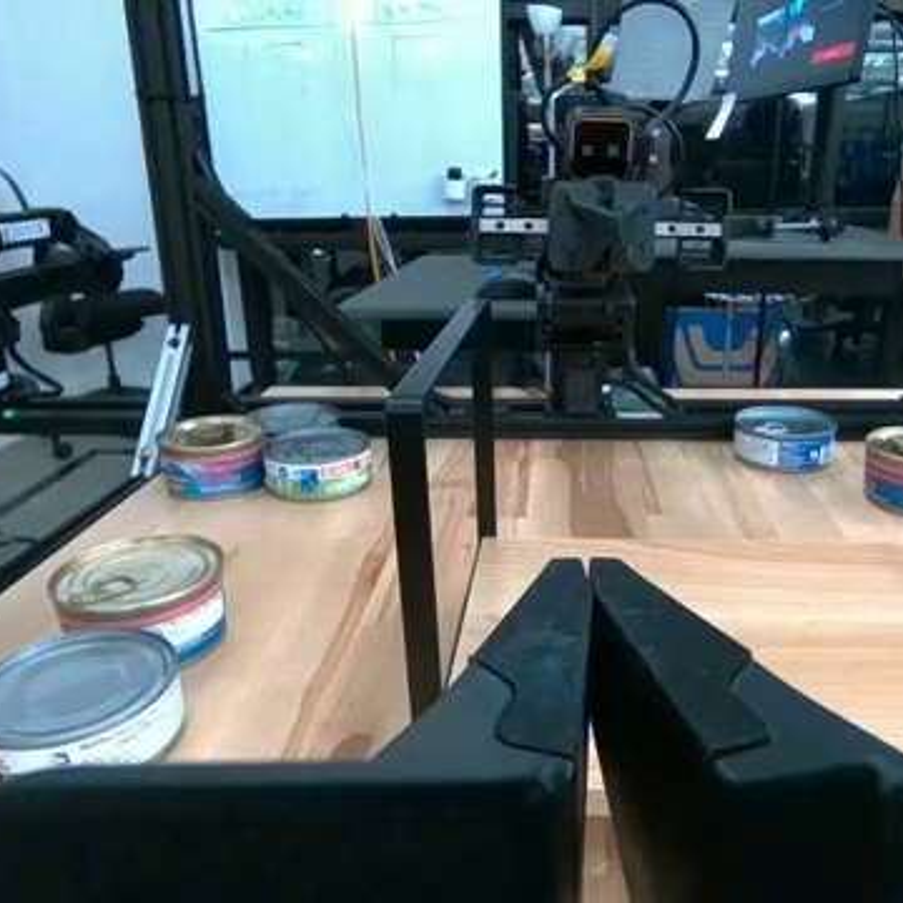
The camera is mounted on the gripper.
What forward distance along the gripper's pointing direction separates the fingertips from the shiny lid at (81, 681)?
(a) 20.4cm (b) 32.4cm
(a)
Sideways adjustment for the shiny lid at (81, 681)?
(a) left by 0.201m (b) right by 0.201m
(a)
